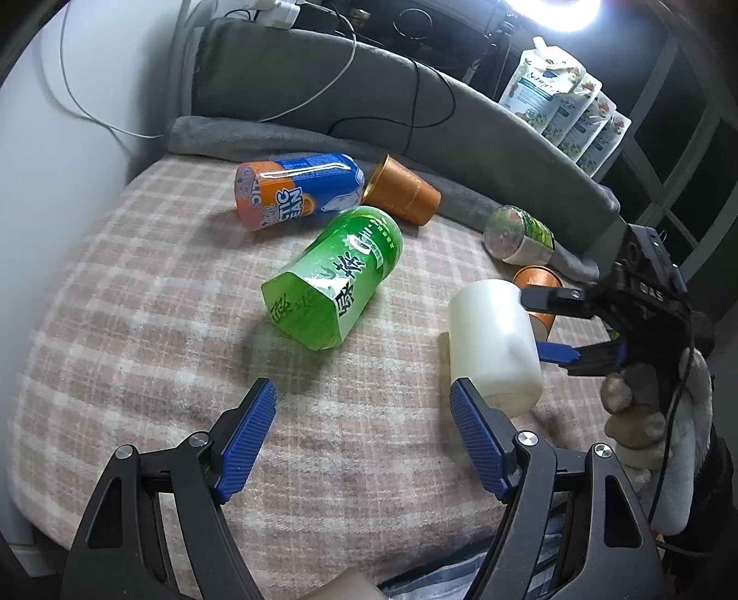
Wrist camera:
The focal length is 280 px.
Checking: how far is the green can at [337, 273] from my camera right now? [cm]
16.6 cm.

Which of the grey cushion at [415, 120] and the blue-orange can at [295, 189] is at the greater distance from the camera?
The grey cushion.

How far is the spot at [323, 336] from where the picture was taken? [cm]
17.6 cm.

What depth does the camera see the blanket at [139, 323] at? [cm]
15.2 cm.

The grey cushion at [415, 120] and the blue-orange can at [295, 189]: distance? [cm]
22.7 cm.

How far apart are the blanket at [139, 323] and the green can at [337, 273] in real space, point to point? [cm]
14.4 cm.

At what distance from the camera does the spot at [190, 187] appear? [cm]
25.5 cm.

